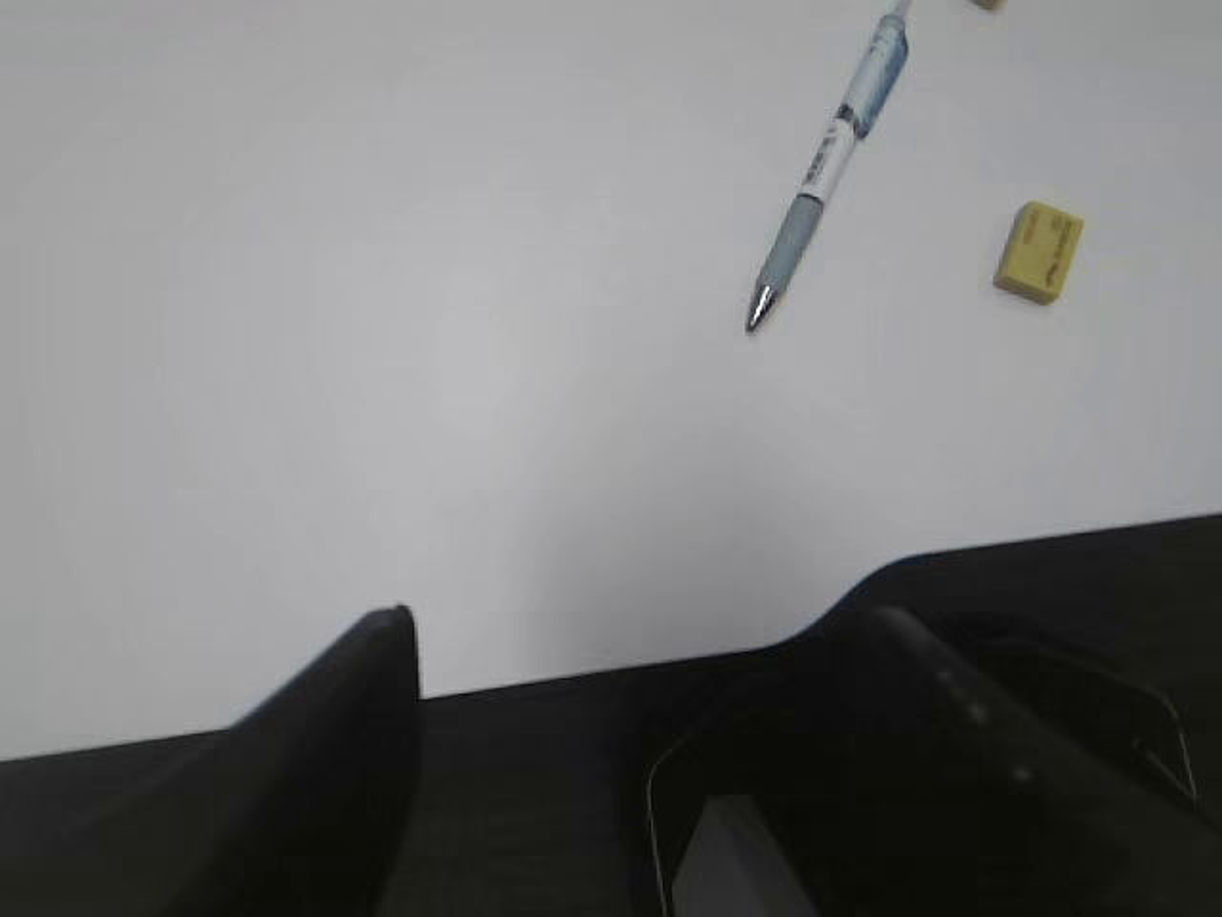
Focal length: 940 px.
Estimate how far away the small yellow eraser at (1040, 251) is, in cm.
34.5
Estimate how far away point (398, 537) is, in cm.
33.0
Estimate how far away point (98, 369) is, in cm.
33.7
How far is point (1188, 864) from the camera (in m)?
0.067
